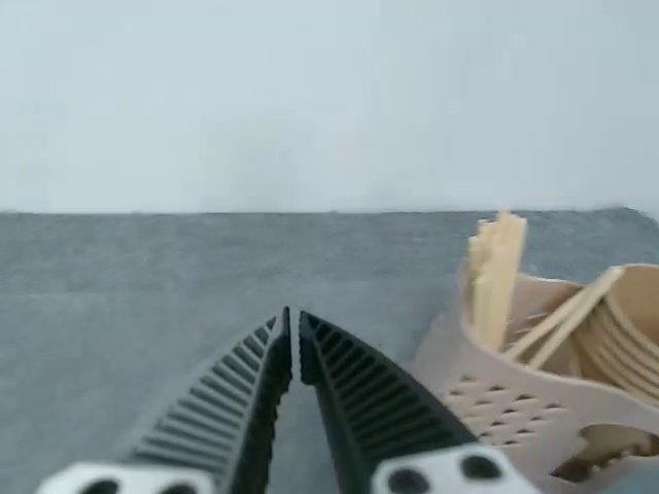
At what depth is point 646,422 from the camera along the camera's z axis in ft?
0.810

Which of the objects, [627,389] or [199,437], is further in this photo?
[627,389]

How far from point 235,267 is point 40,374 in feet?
0.585

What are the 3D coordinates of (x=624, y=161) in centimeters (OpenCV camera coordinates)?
(40.3, -11.8, 63.4)

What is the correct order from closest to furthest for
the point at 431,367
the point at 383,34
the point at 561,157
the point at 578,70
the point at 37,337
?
the point at 431,367 < the point at 37,337 < the point at 383,34 < the point at 578,70 < the point at 561,157

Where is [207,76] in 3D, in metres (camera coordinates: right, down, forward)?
(-0.104, -0.148, 0.403)

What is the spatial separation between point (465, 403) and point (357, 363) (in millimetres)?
194

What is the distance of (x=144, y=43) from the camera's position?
371 mm

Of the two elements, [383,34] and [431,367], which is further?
[383,34]

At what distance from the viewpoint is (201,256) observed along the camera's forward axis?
1.471ft

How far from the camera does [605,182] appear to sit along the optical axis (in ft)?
2.144

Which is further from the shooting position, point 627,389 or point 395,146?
point 395,146

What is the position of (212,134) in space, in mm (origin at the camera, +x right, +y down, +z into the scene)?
(-109, -107, 441)

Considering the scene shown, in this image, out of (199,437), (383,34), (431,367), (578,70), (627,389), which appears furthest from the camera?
(578,70)

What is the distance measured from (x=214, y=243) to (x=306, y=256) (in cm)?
9.3

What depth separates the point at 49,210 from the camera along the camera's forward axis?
1.470ft

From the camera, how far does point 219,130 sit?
0.440 meters

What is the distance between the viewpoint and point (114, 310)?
0.384 m

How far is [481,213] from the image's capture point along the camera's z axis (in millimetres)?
613

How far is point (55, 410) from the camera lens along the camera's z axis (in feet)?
1.037

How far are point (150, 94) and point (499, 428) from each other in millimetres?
370

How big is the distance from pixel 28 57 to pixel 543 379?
41.8cm

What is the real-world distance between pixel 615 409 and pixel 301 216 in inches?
14.00
